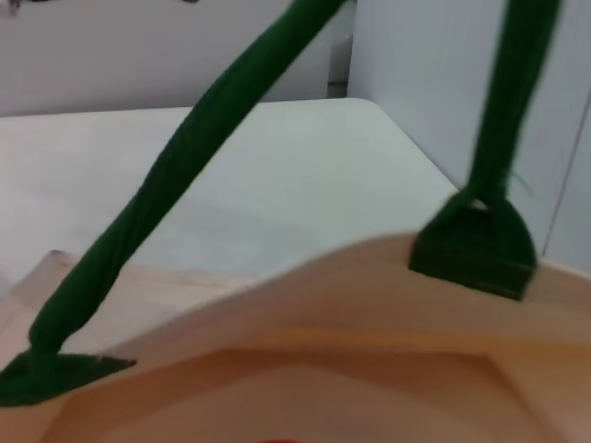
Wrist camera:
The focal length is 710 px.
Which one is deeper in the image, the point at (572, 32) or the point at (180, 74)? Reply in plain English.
Probably the point at (180, 74).
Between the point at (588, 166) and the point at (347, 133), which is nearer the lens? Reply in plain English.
The point at (588, 166) is nearer.
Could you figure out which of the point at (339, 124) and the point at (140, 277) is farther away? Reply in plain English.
The point at (339, 124) is deeper.
